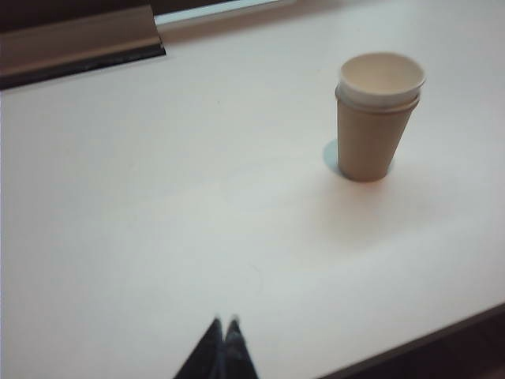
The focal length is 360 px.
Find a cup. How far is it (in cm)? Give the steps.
Pixel: (368, 74)
Edges: (353, 179), (389, 52)
Size in pixels = √((389 − 353)² + (179 − 52)²) = 132 px
Physical size ≈ 12.6 cm
Distance from the camera = focal length × physical size ÷ size in pixels = 360 × 12.6 ÷ 132 = 34.4 cm
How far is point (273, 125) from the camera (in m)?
0.462
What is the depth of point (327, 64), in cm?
56.0
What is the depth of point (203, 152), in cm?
43.5
